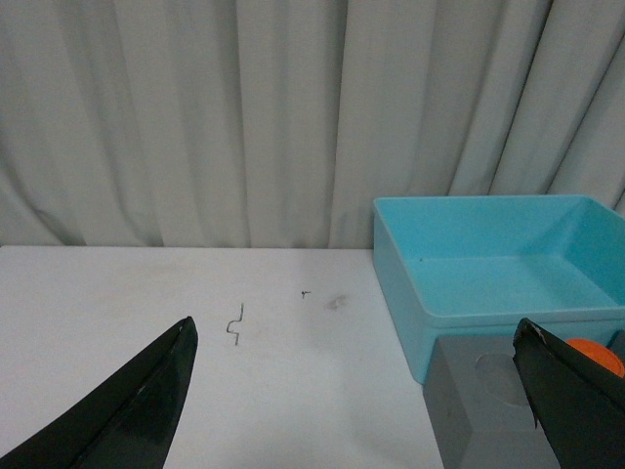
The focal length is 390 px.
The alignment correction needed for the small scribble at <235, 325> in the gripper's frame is 10 centimetres to the left and 25 centimetres down.
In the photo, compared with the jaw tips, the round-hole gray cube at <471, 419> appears lower.
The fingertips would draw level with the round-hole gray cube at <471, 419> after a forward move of 10 centimetres.
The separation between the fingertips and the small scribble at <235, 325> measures 39 centimetres.
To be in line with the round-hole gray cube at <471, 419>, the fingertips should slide 10 centimetres to the right.
